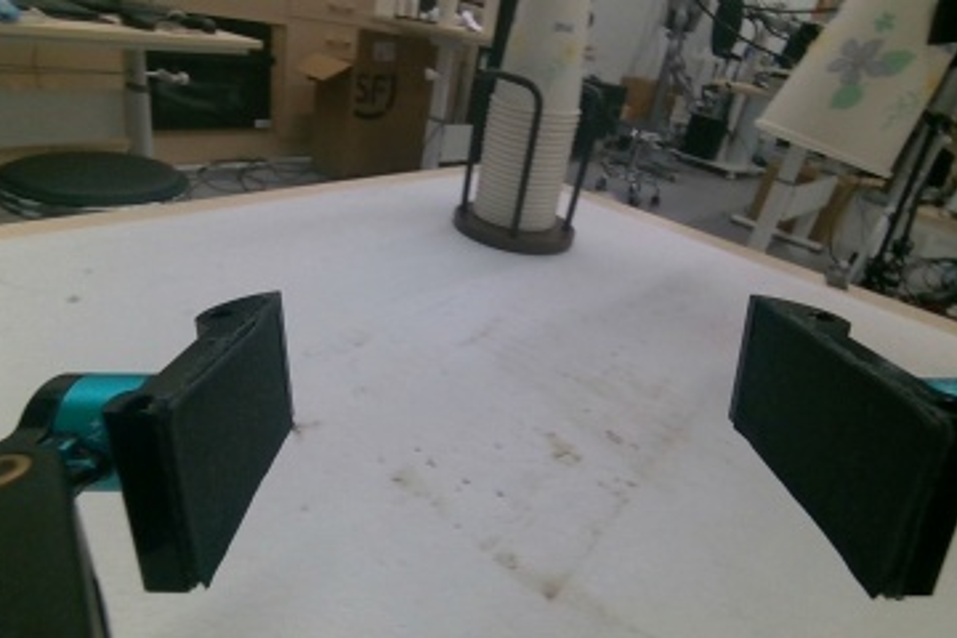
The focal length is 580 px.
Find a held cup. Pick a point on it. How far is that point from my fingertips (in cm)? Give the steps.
Where the fingertips would meet: at (509, 357), depth ~ 11.4 cm
Held cup: at (859, 81), depth ~ 27.8 cm
Forward = object depth - fingertip depth = 27.8 - 11.4 = 16.4 cm
Right of the fingertips ~ 18.5 cm
Down from the fingertips ~ -12.3 cm
Straight-line distance = sqrt(forward**2 + right**2 + down**2) = sqrt(16.4**2 + 18.5**2 + (-12.3)**2) = 27.6 cm
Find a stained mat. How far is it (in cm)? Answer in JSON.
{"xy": [455, 400], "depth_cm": 28.0}
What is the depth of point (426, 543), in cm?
20.1
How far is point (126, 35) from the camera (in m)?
1.267
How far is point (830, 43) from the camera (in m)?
0.287
